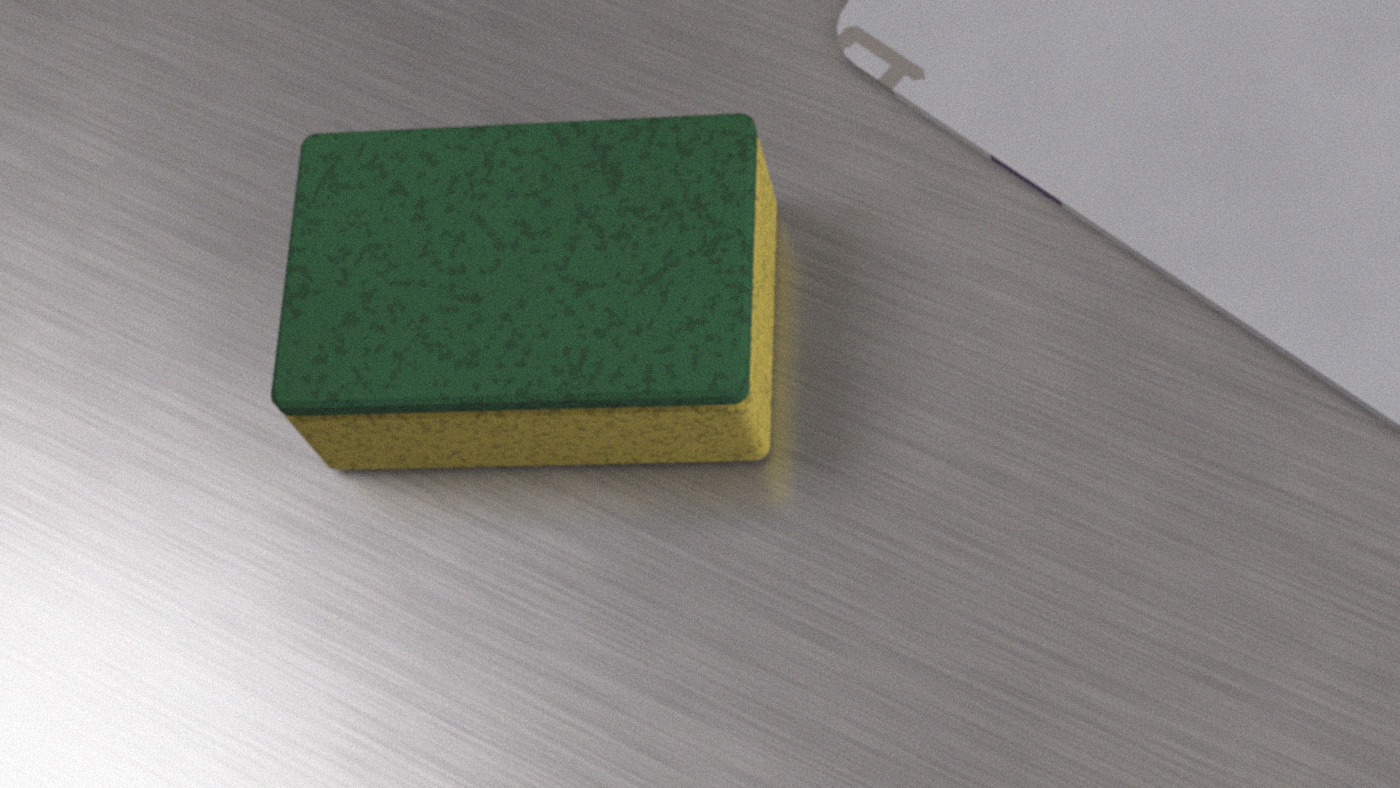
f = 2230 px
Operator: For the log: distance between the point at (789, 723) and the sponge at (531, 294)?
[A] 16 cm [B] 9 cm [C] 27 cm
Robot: [B] 9 cm
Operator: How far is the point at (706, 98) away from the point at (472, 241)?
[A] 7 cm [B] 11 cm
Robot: [A] 7 cm
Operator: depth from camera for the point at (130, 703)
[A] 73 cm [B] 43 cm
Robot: [B] 43 cm
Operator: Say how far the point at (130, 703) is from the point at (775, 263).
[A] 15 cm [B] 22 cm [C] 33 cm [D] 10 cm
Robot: [A] 15 cm
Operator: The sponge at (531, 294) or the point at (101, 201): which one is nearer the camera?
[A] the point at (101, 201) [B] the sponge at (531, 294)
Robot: [B] the sponge at (531, 294)
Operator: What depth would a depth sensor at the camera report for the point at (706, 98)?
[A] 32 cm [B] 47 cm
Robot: [B] 47 cm
